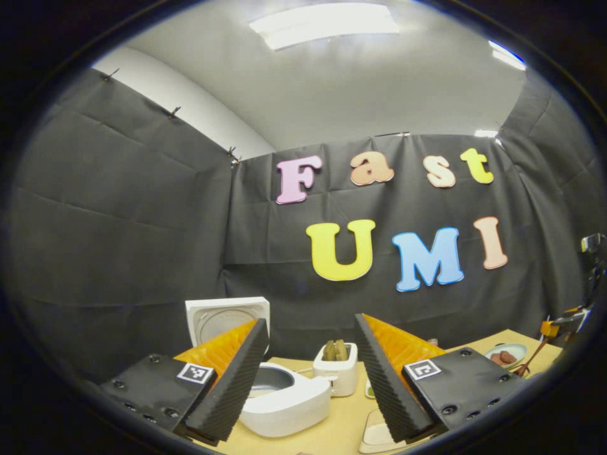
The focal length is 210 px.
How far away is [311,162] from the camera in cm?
123.5

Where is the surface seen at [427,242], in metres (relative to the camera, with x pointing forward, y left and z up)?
(0.868, -0.613, -0.082)

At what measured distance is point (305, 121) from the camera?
2532 millimetres

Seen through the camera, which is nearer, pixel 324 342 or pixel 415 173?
pixel 324 342

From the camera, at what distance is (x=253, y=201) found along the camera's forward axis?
4.157 ft

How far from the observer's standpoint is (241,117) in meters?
2.444

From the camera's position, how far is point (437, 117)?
1923 millimetres

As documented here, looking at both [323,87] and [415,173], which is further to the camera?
[323,87]

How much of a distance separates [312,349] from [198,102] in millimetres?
2814

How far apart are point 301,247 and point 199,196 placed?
2.301 ft

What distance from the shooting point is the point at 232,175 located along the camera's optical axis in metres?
1.427

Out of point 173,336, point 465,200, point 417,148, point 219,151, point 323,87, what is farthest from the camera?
point 323,87

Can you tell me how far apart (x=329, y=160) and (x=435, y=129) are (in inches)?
92.24

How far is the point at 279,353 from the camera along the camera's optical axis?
884mm

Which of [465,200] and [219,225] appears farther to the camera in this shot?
[219,225]

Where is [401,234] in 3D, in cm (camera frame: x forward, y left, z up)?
(91.7, -48.3, -4.0)

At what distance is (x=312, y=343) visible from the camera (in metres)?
0.869

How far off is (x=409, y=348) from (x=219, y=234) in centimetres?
126.6

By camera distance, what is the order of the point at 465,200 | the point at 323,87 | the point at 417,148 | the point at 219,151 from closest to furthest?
1. the point at 465,200
2. the point at 417,148
3. the point at 219,151
4. the point at 323,87

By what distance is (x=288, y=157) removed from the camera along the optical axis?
52.13 inches

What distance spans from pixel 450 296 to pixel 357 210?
0.715 meters

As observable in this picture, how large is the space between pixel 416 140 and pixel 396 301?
1.108m

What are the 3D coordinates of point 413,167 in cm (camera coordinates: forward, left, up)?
(100.4, -64.0, 40.1)
